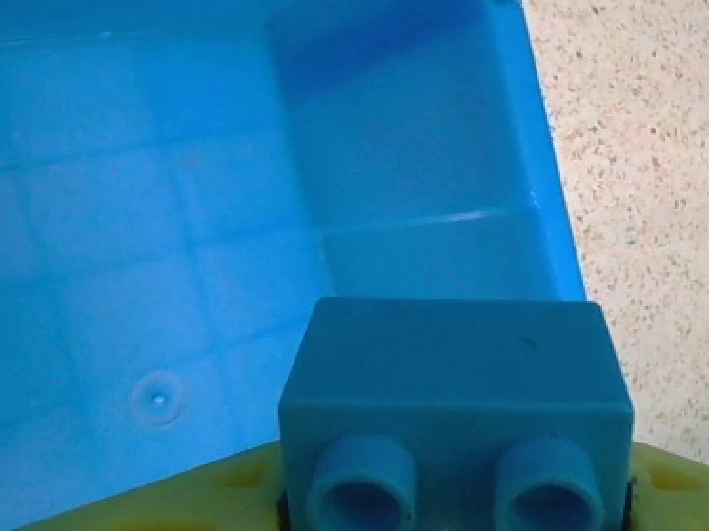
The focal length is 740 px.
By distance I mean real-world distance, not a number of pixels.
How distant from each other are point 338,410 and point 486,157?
0.118m

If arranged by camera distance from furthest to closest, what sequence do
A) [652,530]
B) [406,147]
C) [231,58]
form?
[231,58]
[406,147]
[652,530]

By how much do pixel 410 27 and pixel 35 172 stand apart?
0.114 m

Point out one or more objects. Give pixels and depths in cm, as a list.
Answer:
- light-blue brick (456, 415): 6.8 cm

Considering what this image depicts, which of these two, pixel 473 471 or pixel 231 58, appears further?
pixel 231 58

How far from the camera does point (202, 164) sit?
9.52 inches

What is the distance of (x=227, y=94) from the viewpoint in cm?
24.5

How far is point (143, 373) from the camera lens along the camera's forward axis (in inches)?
9.20

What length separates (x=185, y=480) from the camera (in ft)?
0.266

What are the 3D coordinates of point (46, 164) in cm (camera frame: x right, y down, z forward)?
(-8.7, -2.9, 22.1)

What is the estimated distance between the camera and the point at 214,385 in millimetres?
244

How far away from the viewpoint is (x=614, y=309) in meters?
0.335

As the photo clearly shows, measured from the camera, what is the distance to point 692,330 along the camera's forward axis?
1.188ft

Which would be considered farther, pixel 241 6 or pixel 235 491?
pixel 241 6

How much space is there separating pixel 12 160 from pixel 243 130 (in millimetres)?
68

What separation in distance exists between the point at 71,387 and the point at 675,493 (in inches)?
7.44

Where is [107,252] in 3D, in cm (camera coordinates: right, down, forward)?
(-7.2, -0.4, 22.9)

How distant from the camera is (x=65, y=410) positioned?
22.3 centimetres
